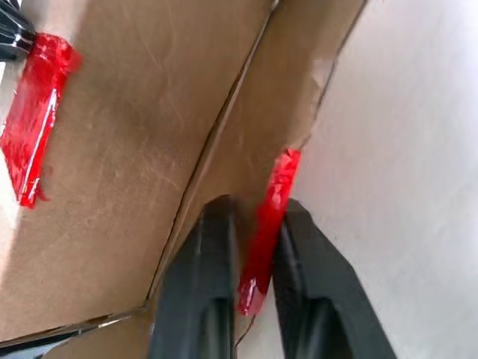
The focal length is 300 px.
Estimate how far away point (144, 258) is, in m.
0.11
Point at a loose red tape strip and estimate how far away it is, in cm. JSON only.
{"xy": [266, 224], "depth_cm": 7.1}
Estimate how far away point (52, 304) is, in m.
0.09
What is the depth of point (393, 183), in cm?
10.0
